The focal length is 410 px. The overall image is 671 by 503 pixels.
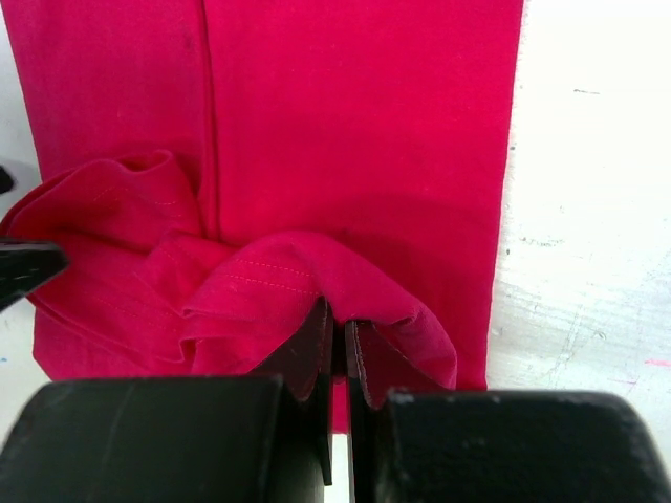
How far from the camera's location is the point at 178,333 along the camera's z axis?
183 mm

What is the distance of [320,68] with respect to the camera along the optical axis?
164 mm

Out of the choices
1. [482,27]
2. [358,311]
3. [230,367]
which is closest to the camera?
[358,311]

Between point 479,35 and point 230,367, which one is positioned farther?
point 230,367

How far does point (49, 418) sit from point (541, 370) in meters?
0.190

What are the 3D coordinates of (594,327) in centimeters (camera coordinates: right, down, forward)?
(10.6, 2.9, 17.2)

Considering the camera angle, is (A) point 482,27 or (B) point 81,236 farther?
(B) point 81,236

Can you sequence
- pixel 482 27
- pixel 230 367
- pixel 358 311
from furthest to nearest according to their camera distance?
pixel 230 367
pixel 482 27
pixel 358 311

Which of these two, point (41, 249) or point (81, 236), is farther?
point (81, 236)

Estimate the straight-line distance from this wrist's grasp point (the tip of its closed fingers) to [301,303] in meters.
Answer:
0.014

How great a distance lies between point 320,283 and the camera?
5.47 inches

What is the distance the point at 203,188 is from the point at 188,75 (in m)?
0.048

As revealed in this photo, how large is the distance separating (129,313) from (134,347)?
16mm

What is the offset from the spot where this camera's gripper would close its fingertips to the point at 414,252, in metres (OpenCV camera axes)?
(0.031, -0.020, 0.024)

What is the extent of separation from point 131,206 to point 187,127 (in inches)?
1.74

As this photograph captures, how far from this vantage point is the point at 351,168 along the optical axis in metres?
0.171

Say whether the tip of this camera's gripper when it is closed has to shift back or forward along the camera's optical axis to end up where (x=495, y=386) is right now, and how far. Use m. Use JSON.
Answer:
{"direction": "back", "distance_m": 0.116}

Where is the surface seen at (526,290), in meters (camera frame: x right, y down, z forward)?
(0.077, 0.014, 0.174)

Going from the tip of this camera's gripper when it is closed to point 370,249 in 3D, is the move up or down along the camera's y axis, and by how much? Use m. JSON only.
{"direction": "up", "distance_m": 0.021}

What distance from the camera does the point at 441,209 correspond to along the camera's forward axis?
6.60 inches

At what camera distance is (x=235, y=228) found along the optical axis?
188mm

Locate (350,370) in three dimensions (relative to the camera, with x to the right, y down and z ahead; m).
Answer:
(0.001, 0.023, 0.084)

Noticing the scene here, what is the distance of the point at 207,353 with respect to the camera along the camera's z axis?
0.576 ft

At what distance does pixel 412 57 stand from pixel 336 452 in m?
0.191

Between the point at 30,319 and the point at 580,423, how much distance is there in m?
0.293

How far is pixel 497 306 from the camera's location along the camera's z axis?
0.178 metres

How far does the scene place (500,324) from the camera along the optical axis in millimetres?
180
